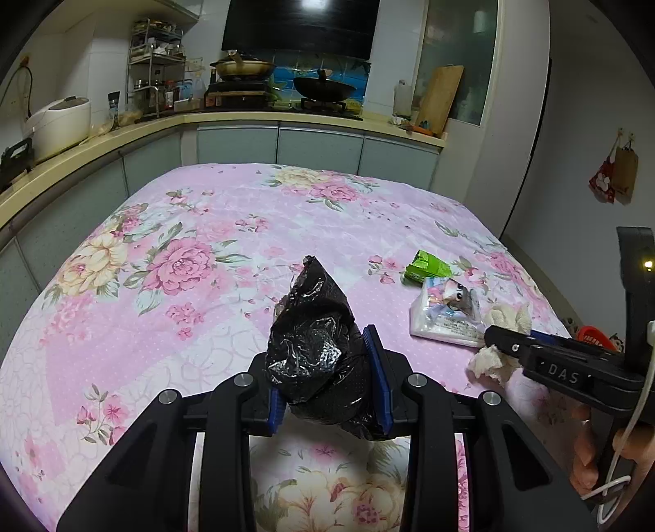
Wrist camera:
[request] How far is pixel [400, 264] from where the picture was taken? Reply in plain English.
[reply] 27 cm.
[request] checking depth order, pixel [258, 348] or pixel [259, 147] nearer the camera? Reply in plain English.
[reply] Pixel [258, 348] is nearer the lens.
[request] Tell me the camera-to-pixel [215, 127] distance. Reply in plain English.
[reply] 86 cm.
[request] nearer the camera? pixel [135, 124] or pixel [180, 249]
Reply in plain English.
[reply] Should be pixel [180, 249].
